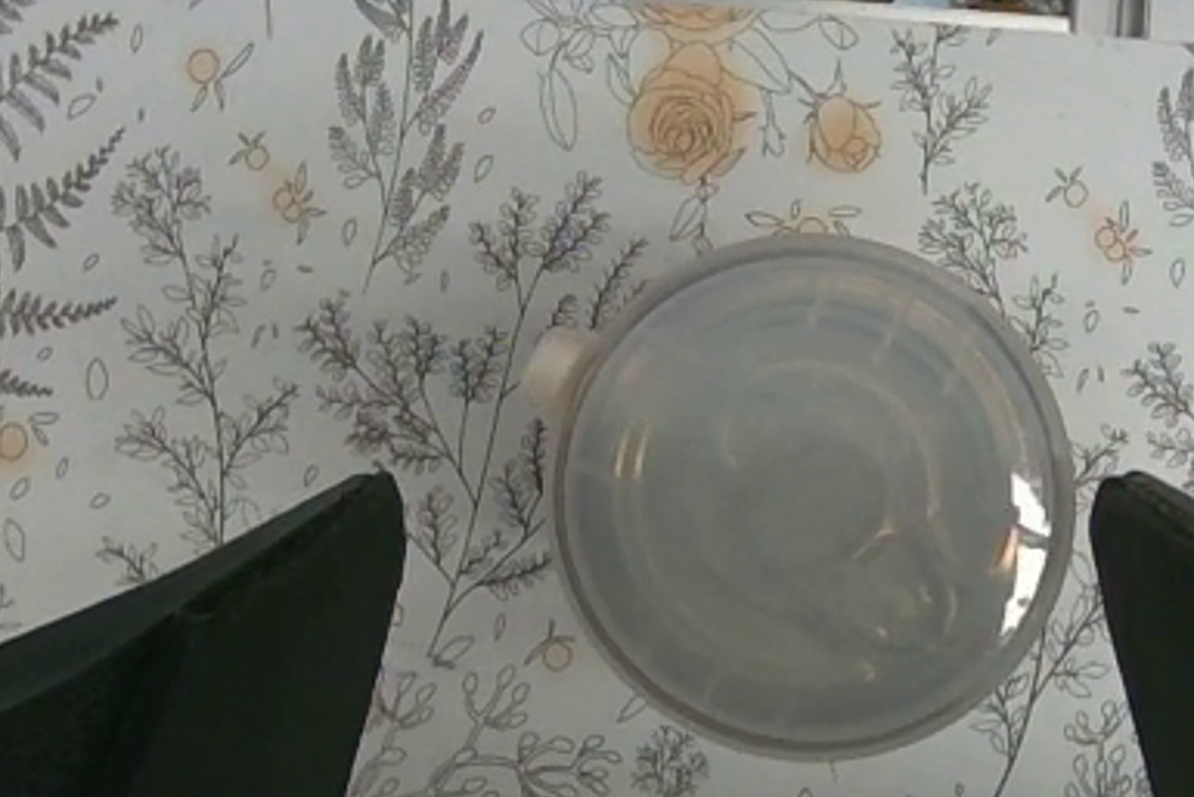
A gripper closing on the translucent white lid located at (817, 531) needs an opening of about 6.3 centimeters.
